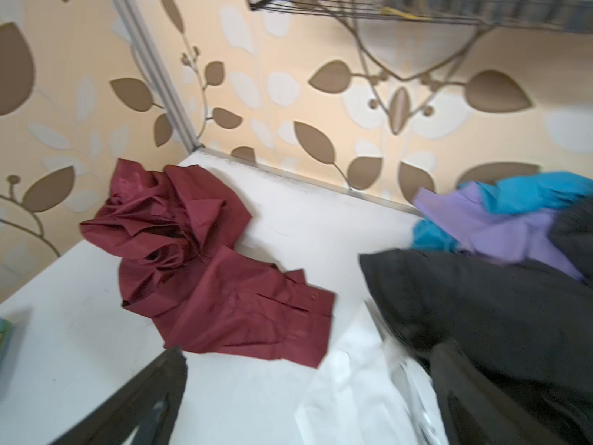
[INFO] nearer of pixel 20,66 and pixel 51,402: pixel 51,402
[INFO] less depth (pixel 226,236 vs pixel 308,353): pixel 308,353
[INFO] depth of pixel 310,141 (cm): 53.3
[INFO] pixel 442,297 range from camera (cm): 27.0
